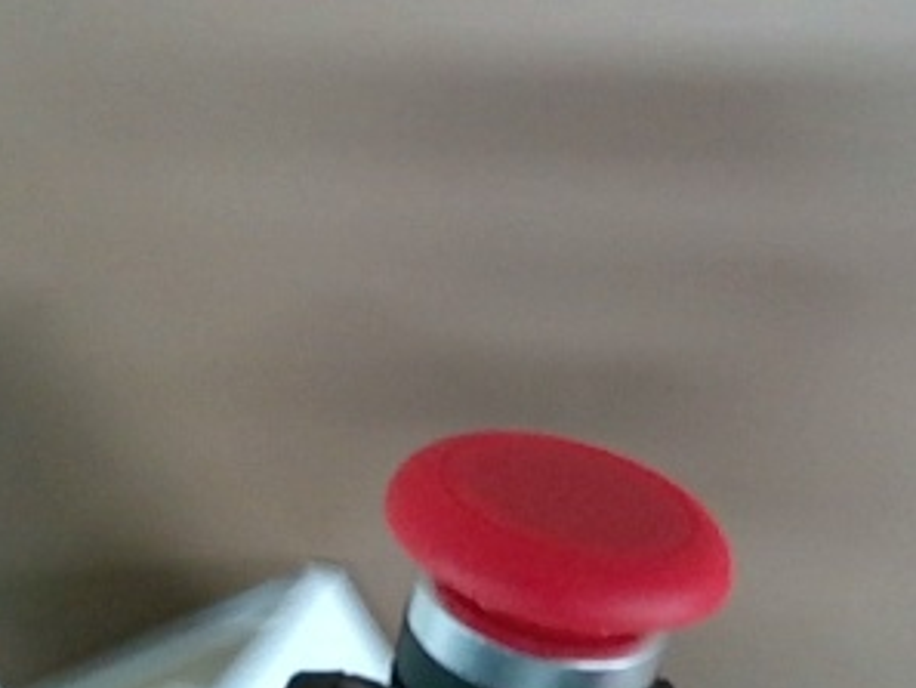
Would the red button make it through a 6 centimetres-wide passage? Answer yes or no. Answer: yes
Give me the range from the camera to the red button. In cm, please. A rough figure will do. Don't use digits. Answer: twelve centimetres
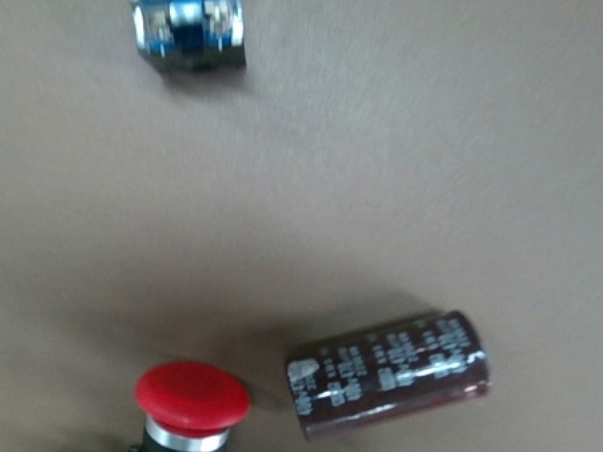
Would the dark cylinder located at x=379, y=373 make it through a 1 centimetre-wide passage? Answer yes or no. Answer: no
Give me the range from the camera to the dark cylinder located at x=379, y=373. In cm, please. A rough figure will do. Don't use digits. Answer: sixteen centimetres
